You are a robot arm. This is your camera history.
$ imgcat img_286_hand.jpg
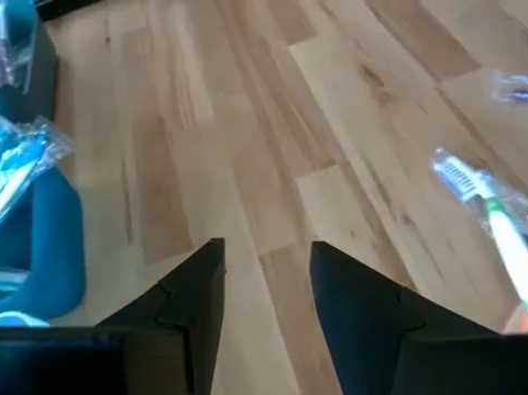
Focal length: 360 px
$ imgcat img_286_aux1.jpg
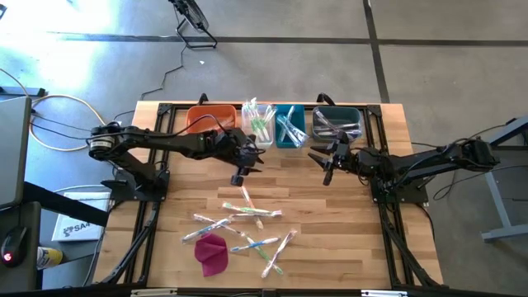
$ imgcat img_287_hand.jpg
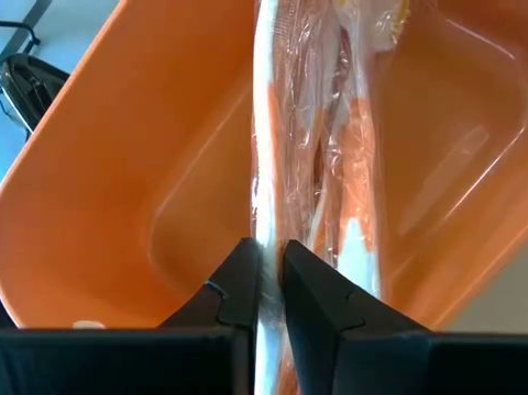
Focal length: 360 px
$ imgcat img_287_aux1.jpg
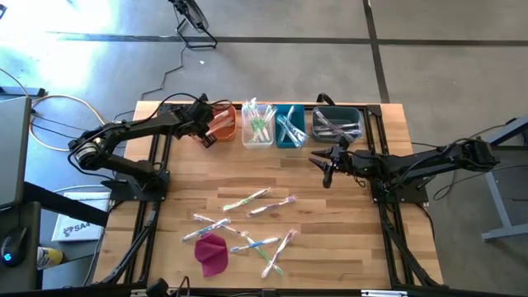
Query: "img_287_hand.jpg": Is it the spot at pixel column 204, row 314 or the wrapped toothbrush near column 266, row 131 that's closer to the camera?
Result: The spot at pixel column 204, row 314
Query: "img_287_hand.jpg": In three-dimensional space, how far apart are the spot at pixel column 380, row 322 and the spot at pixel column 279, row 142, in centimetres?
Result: 7.0 cm
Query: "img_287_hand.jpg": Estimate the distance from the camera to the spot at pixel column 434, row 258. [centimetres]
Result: 16.0 cm
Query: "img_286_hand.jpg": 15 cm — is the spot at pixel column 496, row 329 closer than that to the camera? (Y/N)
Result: N
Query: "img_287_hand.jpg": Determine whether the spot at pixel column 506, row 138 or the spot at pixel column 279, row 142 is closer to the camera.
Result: The spot at pixel column 279, row 142
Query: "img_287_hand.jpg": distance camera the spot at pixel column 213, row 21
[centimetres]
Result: 16.1 cm
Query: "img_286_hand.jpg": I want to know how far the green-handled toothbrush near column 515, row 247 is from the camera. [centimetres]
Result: 21.2 cm
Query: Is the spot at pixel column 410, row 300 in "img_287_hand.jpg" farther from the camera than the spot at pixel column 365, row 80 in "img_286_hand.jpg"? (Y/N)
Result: N
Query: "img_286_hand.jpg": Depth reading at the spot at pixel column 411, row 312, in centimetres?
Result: 6.6 cm
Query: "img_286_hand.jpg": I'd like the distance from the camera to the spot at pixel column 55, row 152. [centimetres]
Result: 23.1 cm
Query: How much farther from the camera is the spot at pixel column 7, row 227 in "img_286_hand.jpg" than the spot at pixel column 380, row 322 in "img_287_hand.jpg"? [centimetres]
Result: 18.2 cm
